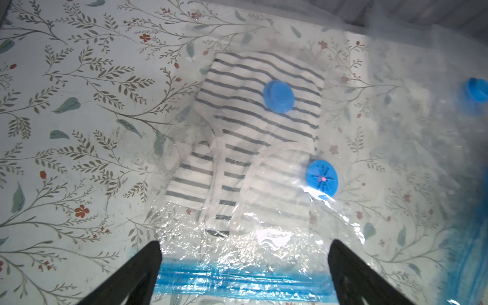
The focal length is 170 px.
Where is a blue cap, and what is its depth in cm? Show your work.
Position in the image: (278, 95)
Opposite edges: (271, 81), (286, 112)
Apparent span = sqrt((286 - 271)^2 + (112 - 81)^2) = 34 px
Real span: about 5.4 cm
Depth = focal length * real span / apparent span = 170 * 5.4 / 34 = 27.0 cm
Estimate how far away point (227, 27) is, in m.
0.300
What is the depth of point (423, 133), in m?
0.318
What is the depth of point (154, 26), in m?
0.278
